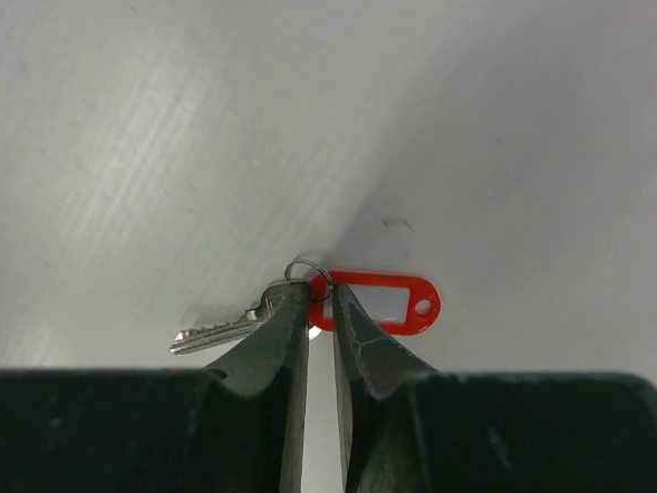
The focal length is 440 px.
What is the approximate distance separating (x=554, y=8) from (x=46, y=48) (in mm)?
150

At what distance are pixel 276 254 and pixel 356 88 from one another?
6.0 cm

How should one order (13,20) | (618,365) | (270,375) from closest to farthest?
1. (270,375)
2. (13,20)
3. (618,365)

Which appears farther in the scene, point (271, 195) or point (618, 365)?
point (618, 365)

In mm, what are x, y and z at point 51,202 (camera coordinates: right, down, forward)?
(-90, -14, 140)

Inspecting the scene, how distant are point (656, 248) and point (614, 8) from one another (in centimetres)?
8.1

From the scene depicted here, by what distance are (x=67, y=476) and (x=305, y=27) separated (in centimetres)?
12.6

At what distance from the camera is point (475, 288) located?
15.5cm

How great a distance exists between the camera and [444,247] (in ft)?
0.491

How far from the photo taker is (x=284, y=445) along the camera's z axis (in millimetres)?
70

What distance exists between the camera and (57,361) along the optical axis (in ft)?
0.521

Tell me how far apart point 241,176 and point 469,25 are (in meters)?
0.083

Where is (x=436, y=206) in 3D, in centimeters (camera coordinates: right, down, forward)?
(3.6, -1.3, 14.5)

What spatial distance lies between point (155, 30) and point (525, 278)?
0.474ft

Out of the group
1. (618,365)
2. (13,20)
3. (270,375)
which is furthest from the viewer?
(618,365)

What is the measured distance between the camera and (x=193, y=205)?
14.2 cm

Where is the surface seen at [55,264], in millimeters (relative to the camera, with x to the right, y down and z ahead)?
(-93, 6, 147)

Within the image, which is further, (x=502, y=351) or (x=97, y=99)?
(x=502, y=351)

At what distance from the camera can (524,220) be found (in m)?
0.147

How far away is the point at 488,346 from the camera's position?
0.163 m

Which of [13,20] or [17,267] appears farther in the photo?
[17,267]

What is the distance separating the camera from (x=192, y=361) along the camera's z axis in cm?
16.1

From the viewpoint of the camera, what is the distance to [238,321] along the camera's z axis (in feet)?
0.511
